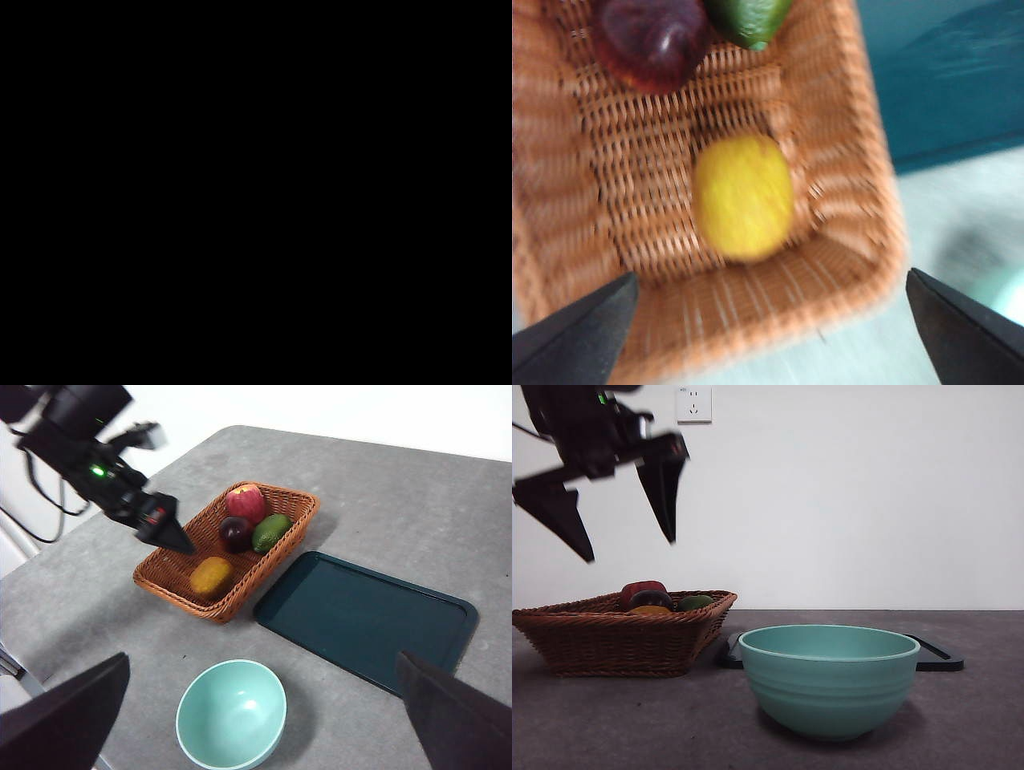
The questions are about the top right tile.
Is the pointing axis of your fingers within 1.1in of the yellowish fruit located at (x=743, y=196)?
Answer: Yes
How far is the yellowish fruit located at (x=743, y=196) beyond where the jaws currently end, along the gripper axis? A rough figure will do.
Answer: 7cm
